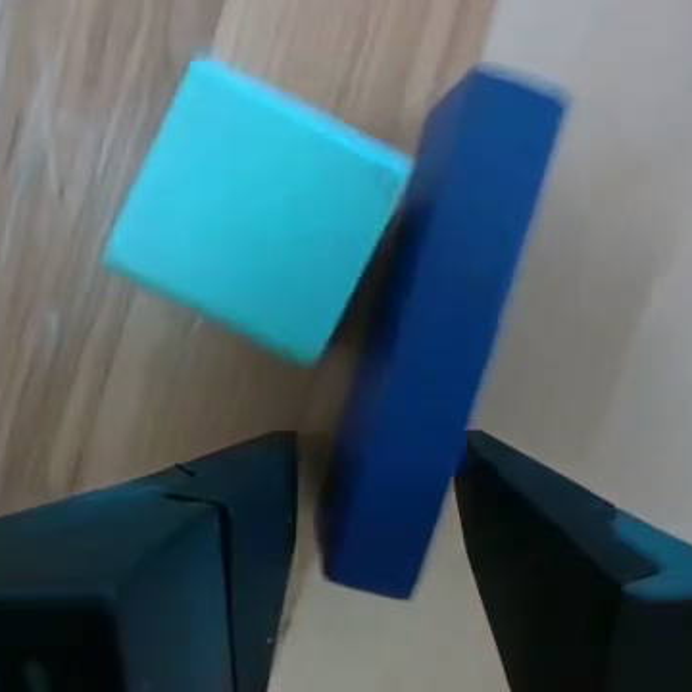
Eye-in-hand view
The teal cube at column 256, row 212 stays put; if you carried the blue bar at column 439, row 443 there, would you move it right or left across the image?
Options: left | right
left
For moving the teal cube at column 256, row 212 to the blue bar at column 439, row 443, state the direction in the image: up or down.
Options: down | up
down
